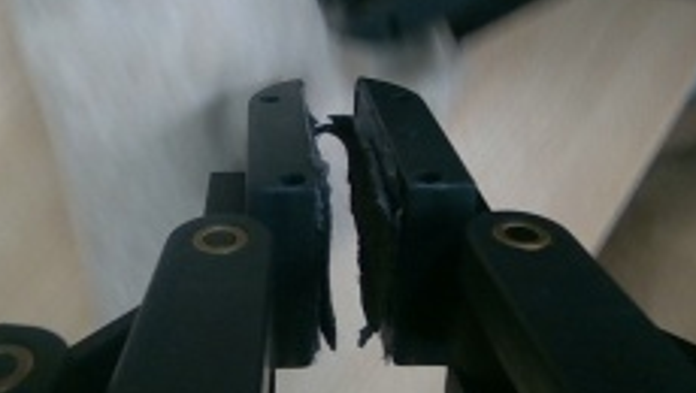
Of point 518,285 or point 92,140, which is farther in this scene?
point 92,140

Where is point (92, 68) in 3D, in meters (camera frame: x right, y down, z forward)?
(-0.046, -0.023, 0.112)

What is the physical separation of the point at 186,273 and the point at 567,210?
0.135 m

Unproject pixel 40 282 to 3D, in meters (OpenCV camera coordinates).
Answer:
(-0.060, 0.017, 0.124)

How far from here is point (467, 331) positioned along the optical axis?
8.3 centimetres

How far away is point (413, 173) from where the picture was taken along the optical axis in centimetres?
8.0

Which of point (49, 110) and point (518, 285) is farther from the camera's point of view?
point (49, 110)

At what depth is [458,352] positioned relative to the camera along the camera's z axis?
0.279 feet

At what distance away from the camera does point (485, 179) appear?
168 mm

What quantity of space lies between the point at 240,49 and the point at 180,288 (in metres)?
0.064

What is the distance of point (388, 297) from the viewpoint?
8.5cm

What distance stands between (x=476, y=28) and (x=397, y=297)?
5.4 centimetres

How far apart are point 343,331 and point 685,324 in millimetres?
121

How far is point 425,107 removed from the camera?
0.096 m

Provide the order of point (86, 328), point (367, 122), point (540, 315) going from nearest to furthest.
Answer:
point (540, 315) < point (367, 122) < point (86, 328)

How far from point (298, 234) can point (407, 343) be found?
0.020 m

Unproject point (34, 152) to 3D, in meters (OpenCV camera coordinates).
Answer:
(-0.061, -0.008, 0.121)

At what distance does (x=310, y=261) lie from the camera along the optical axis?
82mm

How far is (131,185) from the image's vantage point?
11.1cm

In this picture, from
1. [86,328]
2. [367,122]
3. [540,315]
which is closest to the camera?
[540,315]

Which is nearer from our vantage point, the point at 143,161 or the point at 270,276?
the point at 270,276

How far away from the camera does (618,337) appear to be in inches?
2.41

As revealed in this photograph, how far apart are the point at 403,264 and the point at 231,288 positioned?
2.4 centimetres
